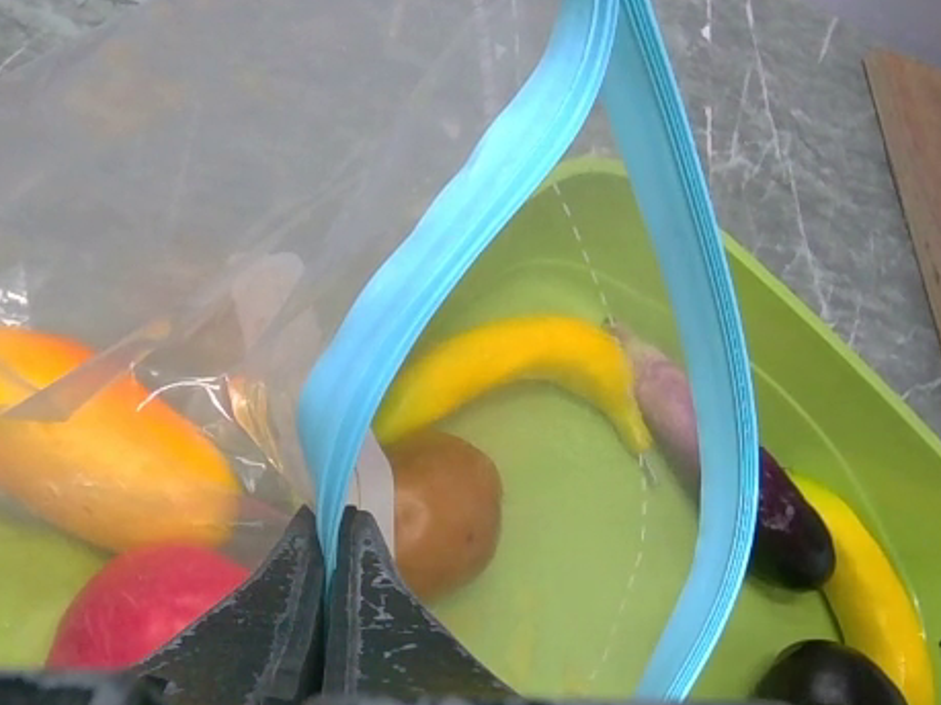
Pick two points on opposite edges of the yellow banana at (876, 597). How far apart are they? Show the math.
True size ≈ 3.6 cm
Endpoints: (835, 617), (902, 586)
Size in pixels = √((902 − 835)² + (617 − 586)²) = 74 px
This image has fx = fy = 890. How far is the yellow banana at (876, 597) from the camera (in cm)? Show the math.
Distance = focal length × true size ÷ size in pixels = 890 × 3.6 ÷ 74 = 43.3 cm
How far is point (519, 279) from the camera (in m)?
0.45
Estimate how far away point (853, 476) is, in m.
0.47
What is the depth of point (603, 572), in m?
0.43
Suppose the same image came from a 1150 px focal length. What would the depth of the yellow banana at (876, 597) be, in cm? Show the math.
Distance = focal length × true size ÷ size in pixels = 1150 × 3.6 ÷ 74 = 55.9 cm
